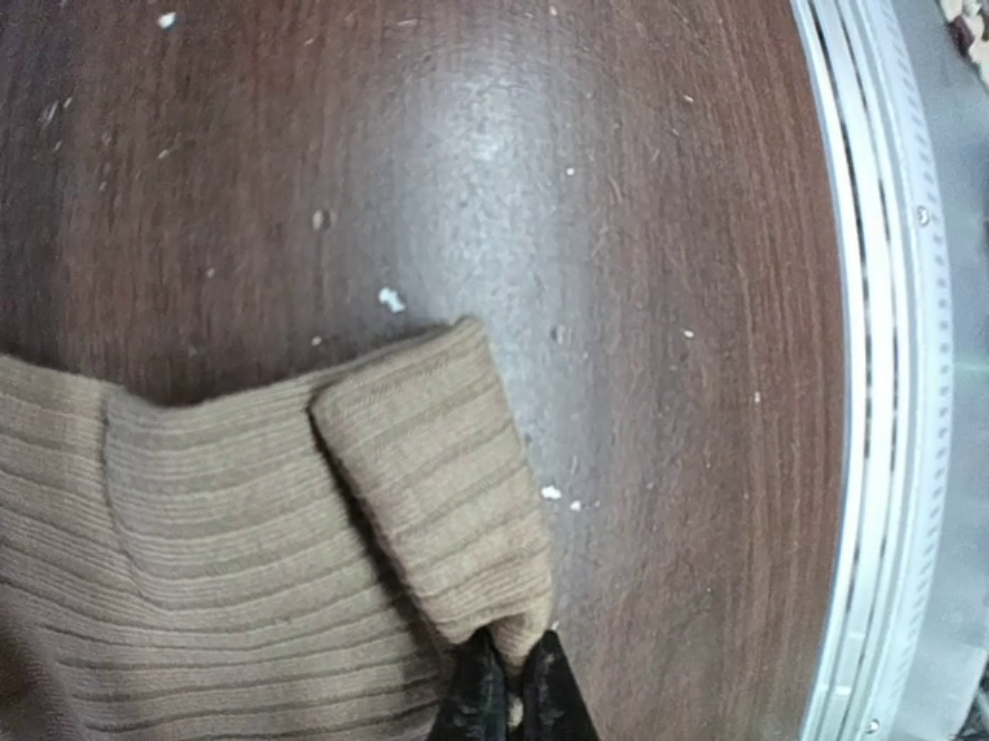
Query: Keeping the tan sock at (x=203, y=571) where it is, which way must the cuff at (x=441, y=494) be moved to reach it, right or left?
Result: left
Query: Should the gripper be moved down or up in the picture so that it moves away from the cuff at (x=441, y=494)?
Result: down
